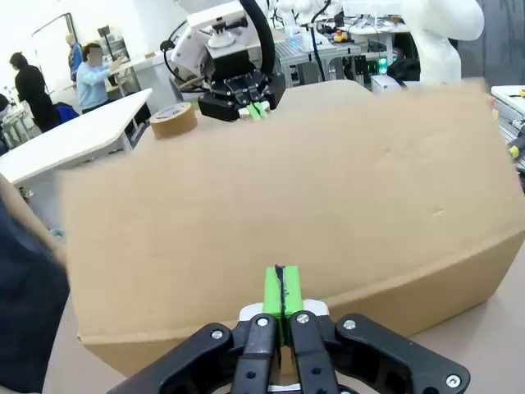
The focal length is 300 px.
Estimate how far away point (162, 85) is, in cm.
344.5
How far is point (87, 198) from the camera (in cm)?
18.2
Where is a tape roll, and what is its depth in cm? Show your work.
Pixel: (174, 121)
Edge pixels: (152, 128), (194, 113)
Size in pixels = √((194 - 152)² + (128 - 113)²) = 45 px
True size ≈ 10.6 cm
Distance = focal length · true size / size in pixels = 300 · 10.6 / 45 = 70.7 cm
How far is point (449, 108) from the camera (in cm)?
17.7
